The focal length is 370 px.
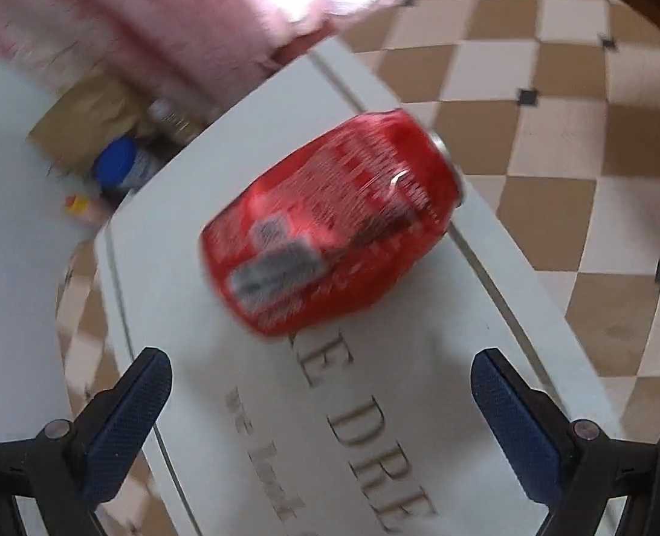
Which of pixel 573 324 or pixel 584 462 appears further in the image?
pixel 573 324

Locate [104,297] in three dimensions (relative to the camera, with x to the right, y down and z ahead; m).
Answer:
(-0.174, 0.026, 0.250)

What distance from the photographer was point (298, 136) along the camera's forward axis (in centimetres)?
20.7

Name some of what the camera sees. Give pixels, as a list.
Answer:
- crushed red can [335, 225]

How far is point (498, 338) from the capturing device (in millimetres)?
144

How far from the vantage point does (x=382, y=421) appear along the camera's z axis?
0.156 metres

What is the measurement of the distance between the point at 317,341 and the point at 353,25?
0.667 feet

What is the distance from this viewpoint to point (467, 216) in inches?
6.33

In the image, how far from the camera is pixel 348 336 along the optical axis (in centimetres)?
17.1

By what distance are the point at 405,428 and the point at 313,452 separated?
0.047 m

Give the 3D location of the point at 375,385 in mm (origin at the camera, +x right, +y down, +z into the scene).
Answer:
(20, 53, 161)

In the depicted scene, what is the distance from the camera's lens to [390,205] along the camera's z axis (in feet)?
0.405

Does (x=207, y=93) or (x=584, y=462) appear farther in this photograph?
(x=207, y=93)

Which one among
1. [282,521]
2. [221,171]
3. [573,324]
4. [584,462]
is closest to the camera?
[584,462]

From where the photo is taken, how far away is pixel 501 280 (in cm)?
14.9

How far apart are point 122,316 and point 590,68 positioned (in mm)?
340

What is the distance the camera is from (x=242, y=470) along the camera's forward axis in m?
0.176

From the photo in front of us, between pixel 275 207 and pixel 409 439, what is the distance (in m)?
0.114
